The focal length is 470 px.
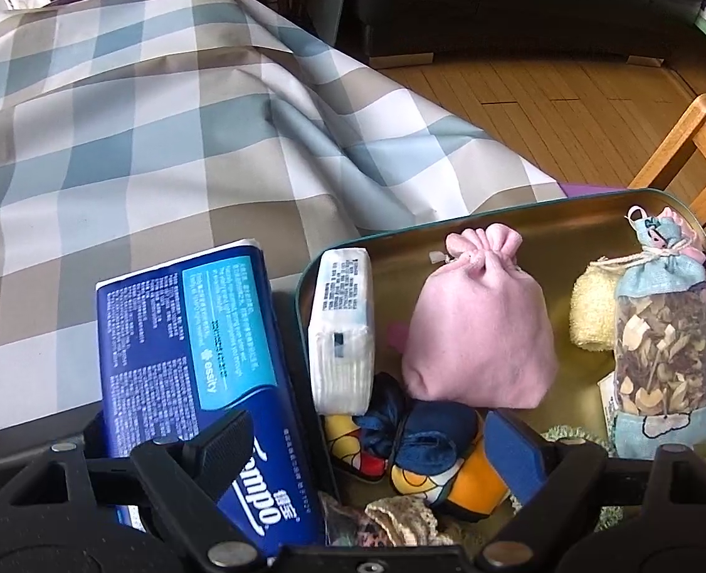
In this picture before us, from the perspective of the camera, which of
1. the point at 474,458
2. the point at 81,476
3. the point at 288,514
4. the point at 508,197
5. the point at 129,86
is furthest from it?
the point at 129,86

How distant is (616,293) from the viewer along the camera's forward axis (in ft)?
0.72

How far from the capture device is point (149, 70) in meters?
0.38

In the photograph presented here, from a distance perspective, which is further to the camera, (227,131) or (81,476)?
(227,131)

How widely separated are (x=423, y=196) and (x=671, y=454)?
33.5 cm

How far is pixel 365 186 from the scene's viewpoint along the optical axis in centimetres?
36.9

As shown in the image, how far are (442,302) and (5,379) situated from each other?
0.30m

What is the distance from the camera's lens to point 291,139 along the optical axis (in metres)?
0.35

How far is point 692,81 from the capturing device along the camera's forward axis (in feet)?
3.48

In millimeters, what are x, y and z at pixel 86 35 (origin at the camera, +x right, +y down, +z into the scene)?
(-335, -316, 452)

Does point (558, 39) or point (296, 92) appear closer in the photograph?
point (296, 92)

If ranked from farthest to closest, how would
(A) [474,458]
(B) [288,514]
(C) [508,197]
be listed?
(C) [508,197]
(A) [474,458]
(B) [288,514]

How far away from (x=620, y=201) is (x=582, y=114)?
80.8 centimetres

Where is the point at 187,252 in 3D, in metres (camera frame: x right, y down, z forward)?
(-0.112, -0.024, 0.302)

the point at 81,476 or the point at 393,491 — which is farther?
the point at 393,491

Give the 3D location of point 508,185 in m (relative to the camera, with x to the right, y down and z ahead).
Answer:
(0.119, -0.078, 0.339)

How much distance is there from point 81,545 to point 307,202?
28.8 centimetres

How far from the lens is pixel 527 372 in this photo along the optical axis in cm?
22.4

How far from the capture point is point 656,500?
63mm

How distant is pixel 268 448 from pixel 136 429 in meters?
0.06

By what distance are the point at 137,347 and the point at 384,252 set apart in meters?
0.15

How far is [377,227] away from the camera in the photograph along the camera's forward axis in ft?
1.20

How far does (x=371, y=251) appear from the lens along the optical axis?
10.83 inches
